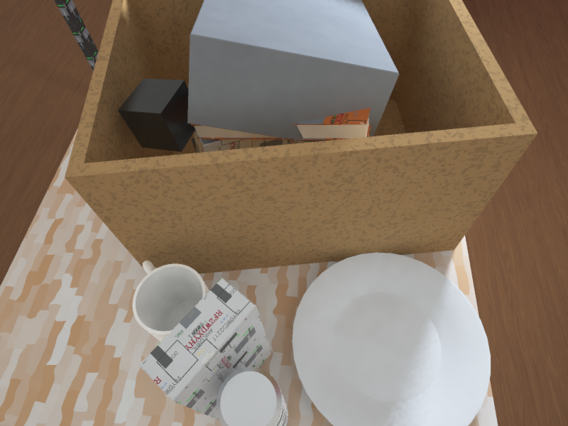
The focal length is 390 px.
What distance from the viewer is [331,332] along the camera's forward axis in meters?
0.464

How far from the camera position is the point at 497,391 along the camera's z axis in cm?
125.4

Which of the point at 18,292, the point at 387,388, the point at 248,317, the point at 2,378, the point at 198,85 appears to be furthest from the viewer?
the point at 18,292

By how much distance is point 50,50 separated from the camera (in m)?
2.322

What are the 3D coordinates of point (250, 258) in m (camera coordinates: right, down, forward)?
(-0.041, 0.057, 0.491)

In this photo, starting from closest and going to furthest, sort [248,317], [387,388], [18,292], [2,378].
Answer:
[248,317] < [387,388] < [2,378] < [18,292]

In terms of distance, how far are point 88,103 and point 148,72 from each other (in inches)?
7.18

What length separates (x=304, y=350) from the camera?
443 millimetres

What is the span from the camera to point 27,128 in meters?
1.986

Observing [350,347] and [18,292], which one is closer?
[350,347]

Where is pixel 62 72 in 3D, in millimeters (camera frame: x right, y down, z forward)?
(-1245, -787, 2206)

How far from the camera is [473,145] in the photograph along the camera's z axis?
0.338 m

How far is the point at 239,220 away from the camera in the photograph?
1.350 ft

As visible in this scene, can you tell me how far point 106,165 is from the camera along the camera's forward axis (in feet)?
1.101

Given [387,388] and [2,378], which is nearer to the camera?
[387,388]

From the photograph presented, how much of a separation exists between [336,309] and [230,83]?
28.8 cm

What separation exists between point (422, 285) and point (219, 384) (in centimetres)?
26.9

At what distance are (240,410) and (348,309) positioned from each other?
0.683 feet

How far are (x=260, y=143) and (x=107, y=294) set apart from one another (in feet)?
0.913

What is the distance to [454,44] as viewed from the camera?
43.6cm

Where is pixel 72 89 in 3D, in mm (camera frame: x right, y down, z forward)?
(-1146, -666, 2125)

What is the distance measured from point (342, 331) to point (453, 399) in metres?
0.133
